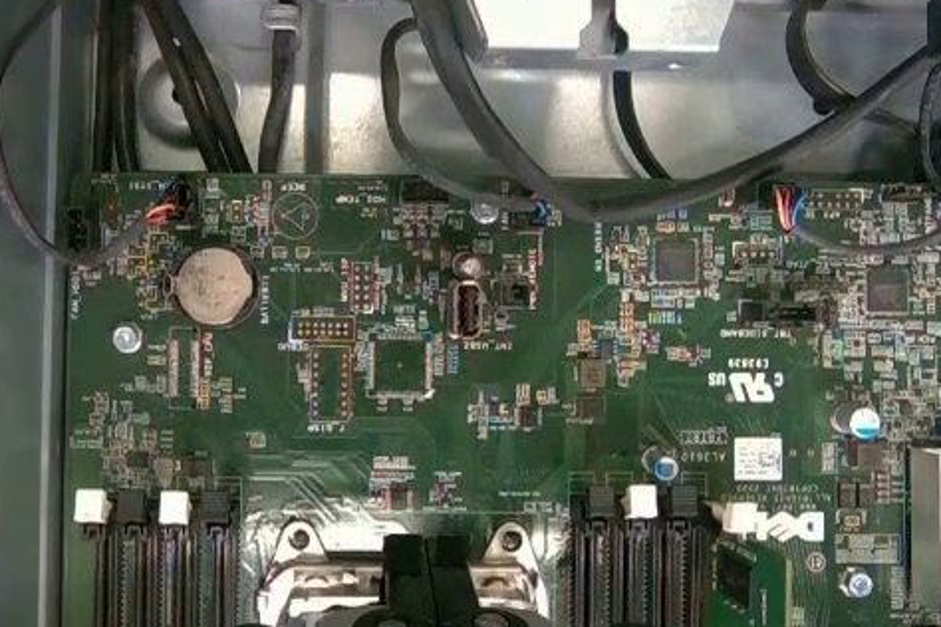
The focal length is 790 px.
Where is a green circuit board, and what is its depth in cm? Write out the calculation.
Location: (433, 370)
Edge pixels: (67, 429), (906, 459)
Apparent span = sqrt((906 - 67)**2 + (459 - 429)**2) = 840 px
Actual span ~ 22.5 cm
Distance = focal length * actual span / apparent span = 790 * 22.5 / 840 = 21.2 cm
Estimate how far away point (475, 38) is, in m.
0.134
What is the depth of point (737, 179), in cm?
20.2
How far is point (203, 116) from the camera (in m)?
0.220
